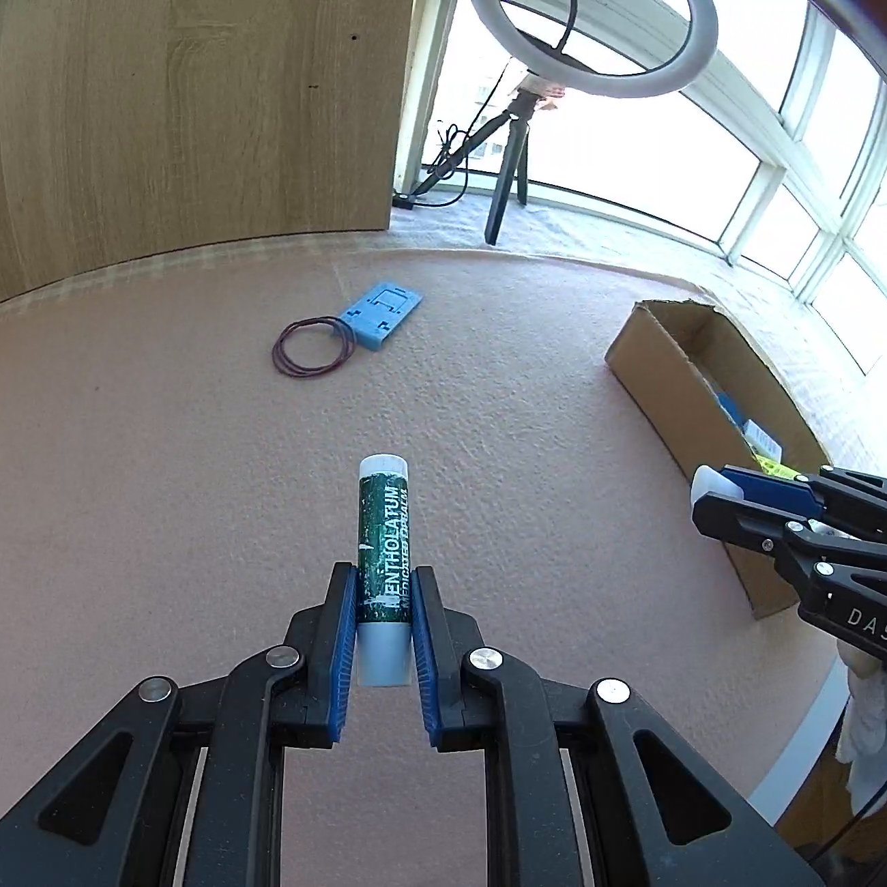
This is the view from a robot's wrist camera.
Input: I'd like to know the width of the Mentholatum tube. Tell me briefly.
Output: Just about 0.015 m.
